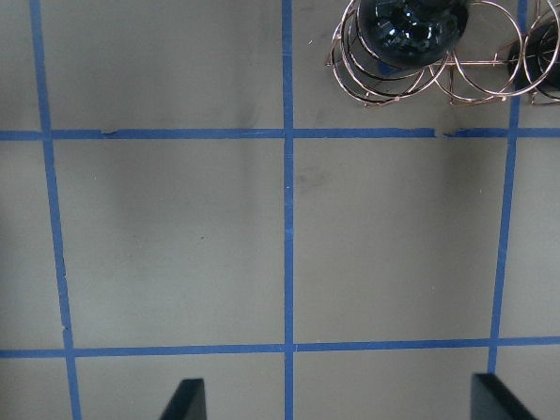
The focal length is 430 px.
<question>Move the jaws to point at the bottle near <410, 33>: how far each way? Roughly is fine.</question>
<answer>right by 5cm / up by 17cm</answer>
<question>How far forward, along the gripper's axis, is the bottle near <410, 33> from the tips of the jaws? Roughly is fine.</question>
<answer>12cm</answer>
